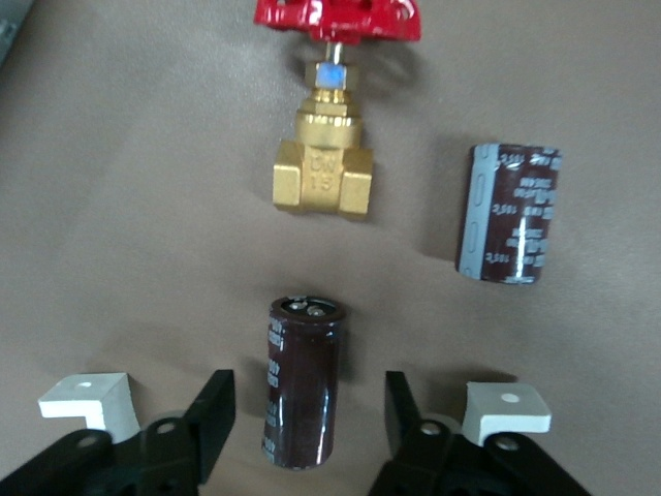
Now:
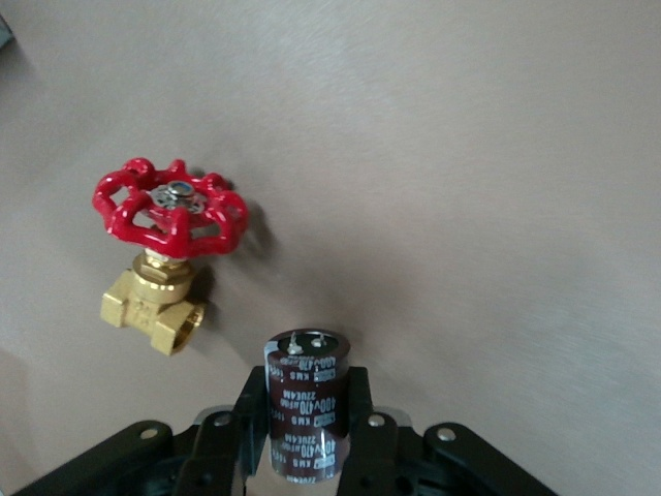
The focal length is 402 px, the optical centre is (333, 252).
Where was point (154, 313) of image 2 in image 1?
[339, 164]
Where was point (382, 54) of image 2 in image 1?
out of view
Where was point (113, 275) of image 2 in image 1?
[249, 179]
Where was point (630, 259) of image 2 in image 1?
out of view
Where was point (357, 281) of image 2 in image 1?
[524, 68]
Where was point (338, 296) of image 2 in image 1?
[508, 93]
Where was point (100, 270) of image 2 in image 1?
[233, 179]
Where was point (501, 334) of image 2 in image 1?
out of view
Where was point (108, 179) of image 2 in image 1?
out of view
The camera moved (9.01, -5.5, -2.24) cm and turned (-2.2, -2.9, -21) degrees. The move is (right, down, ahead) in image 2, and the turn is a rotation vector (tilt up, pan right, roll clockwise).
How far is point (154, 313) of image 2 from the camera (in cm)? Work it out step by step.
Same point in image 1: (339, 164)
Lens distortion: small
With the camera's turn undone = (339, 164) rotated by (2.2, 2.9, 21) degrees = (393, 159)
Parallax in x = 393 - 154 = 239 px
Pixels from centre = 393 - 333 = 60 px
Depth = (focal length * move right - pixels from centre * move ahead) / parallax = (402 * 9.01 - 60 * (-2.24)) / 239 = (3622.02 - (-134.4)) / 239 = 3756.42 / 239 = 15.7 cm
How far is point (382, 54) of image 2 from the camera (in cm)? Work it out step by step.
Same point in image 1: out of view, so can't triangulate
Depth: about 14.7 cm
